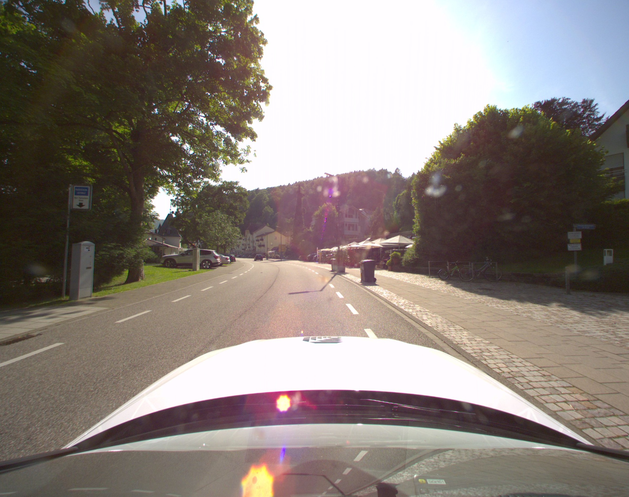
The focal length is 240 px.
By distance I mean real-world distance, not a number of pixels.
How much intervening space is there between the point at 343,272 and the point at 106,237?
40.8 feet

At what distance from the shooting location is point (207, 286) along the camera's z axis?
1033 centimetres

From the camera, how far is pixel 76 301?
7.01 m

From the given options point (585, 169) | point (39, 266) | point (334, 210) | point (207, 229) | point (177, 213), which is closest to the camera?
point (39, 266)

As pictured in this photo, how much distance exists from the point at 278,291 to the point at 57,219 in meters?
7.15

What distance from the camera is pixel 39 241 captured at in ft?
22.9

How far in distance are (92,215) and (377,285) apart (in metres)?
10.5

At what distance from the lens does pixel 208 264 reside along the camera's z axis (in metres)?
20.4

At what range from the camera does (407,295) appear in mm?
7768

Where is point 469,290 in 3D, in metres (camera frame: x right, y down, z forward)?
(5.35, 1.53, 8.39)

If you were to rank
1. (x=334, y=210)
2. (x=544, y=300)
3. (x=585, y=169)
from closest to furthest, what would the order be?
(x=544, y=300) → (x=585, y=169) → (x=334, y=210)

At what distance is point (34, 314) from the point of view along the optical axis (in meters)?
5.48

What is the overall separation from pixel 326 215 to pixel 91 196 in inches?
1993

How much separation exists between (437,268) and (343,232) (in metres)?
46.8

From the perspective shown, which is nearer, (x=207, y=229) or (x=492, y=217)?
(x=492, y=217)

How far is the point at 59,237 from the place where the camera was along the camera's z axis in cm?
711

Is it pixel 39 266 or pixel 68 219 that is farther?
pixel 68 219

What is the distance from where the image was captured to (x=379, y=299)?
23.2 feet

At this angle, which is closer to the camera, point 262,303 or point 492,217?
point 262,303

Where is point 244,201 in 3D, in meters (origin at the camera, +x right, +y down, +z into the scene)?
(-18.33, -11.03, 58.12)

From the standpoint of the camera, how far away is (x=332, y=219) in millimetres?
56153

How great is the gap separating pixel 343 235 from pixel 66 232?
180 ft

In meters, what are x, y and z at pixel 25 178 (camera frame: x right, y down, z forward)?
(-8.44, -1.94, 6.76)
